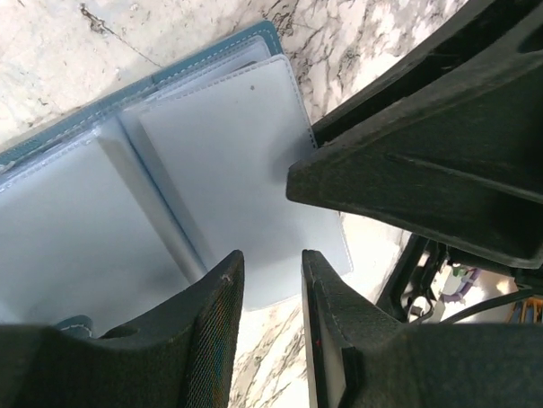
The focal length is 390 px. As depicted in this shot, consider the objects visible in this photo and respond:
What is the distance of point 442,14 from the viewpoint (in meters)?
0.29

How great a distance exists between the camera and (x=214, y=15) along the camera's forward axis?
0.516 ft

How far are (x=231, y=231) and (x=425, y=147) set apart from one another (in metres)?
0.08

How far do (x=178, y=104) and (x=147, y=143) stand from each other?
18 millimetres

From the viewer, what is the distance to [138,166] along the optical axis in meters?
0.14

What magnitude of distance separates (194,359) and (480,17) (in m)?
0.12

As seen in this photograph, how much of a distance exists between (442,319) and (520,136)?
0.33 meters

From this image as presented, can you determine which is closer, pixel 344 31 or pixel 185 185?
pixel 185 185

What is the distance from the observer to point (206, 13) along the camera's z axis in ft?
0.51

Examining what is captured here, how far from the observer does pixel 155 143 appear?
0.445ft

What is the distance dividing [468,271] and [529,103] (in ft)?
1.18

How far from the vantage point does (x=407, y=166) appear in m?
0.12

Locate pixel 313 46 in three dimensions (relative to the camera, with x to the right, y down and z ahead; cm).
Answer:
(2.2, -8.0, 19.9)

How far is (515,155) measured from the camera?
0.11 m

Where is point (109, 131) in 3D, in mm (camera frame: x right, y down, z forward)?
(-53, -24, 130)

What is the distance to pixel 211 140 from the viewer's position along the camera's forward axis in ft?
0.45

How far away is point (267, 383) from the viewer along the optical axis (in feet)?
0.71

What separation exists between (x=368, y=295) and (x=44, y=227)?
0.22 meters

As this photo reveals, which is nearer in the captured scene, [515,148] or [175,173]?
[515,148]

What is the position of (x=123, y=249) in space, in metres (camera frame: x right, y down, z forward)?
(-0.050, 0.015, 0.133)

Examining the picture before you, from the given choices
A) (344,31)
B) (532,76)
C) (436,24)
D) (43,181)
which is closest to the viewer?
(532,76)

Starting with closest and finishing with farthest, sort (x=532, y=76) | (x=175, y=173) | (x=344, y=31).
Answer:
(x=532, y=76)
(x=175, y=173)
(x=344, y=31)
